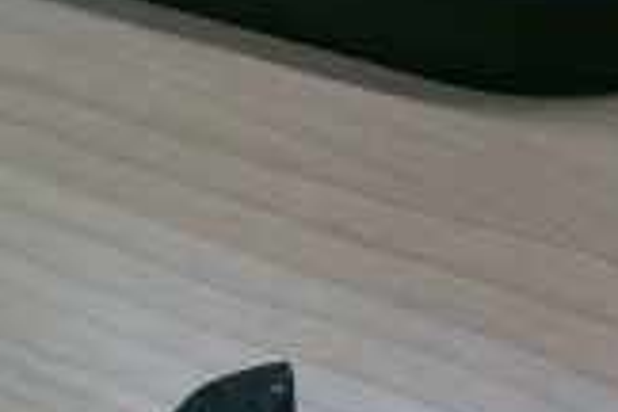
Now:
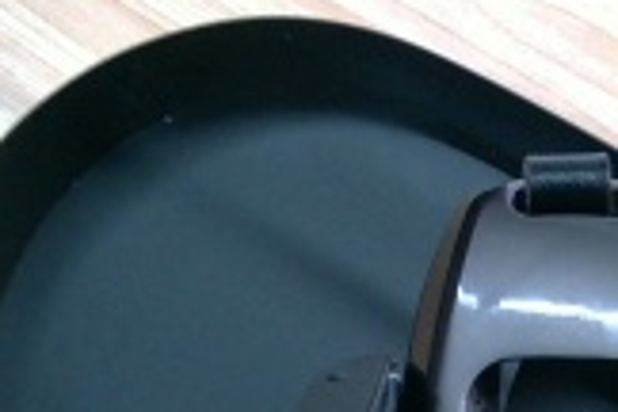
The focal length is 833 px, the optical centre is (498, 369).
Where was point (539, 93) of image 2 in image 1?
out of view
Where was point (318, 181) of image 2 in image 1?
out of view
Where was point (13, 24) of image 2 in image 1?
out of view
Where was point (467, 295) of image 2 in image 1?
out of view
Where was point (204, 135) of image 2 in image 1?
out of view
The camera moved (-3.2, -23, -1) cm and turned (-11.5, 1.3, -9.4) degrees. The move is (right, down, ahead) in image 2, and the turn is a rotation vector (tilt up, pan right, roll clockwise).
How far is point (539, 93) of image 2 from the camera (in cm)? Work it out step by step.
In image 1: out of view, so can't triangulate
Depth: about 24.1 cm
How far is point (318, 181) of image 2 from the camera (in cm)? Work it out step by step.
In image 1: out of view, so can't triangulate
Depth: about 22.8 cm
